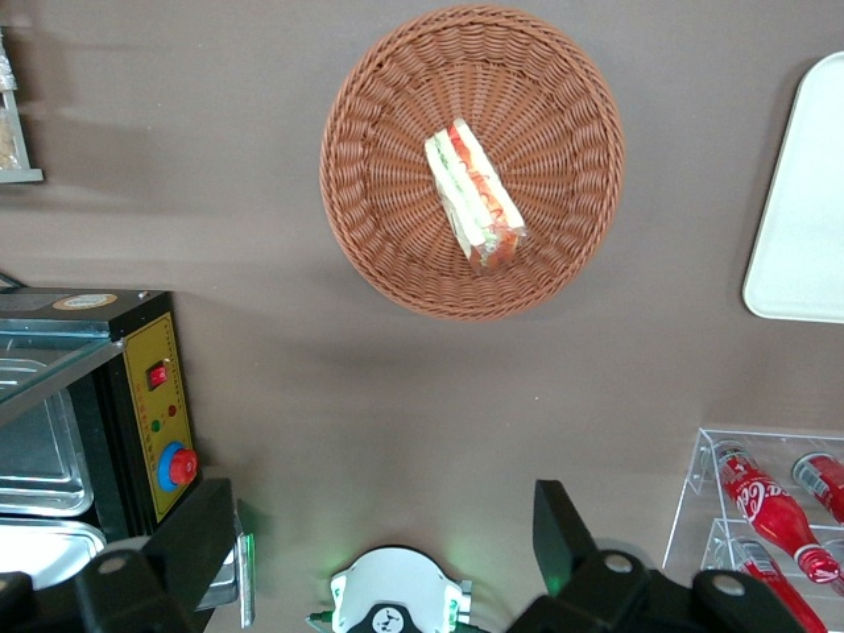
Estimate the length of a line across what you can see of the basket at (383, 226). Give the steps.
Real size ≈ 29.2 cm
Opposite edges: (320, 152), (623, 172)
Size in the image = sqrt((623 - 320)^2 + (172 - 152)^2) = 304 px
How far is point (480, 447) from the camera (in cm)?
66.0
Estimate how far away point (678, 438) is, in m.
0.637
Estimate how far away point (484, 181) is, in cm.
46.1
